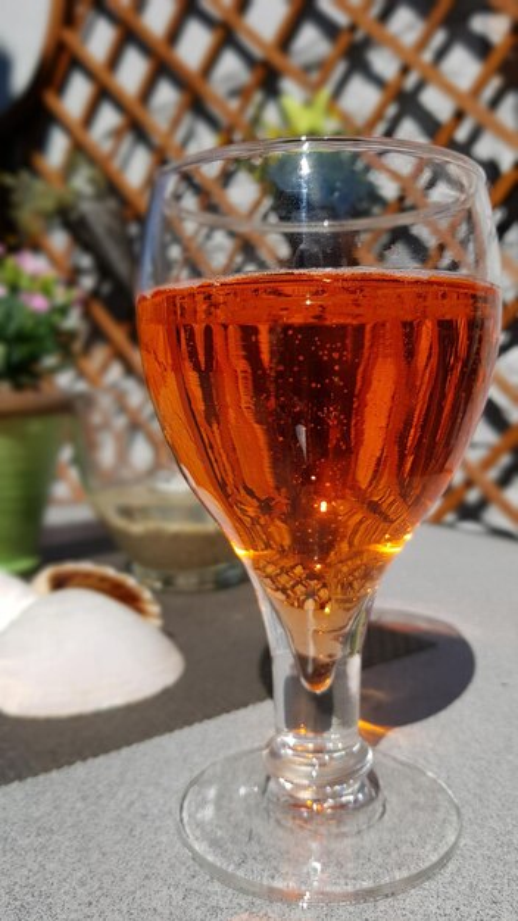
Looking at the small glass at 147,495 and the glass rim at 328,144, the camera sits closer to the glass rim.
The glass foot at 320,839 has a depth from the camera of 27cm.
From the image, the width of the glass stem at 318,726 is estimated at 2cm.
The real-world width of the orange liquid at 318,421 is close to 8cm.
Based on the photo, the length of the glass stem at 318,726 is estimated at 5cm.
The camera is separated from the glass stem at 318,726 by 28cm.
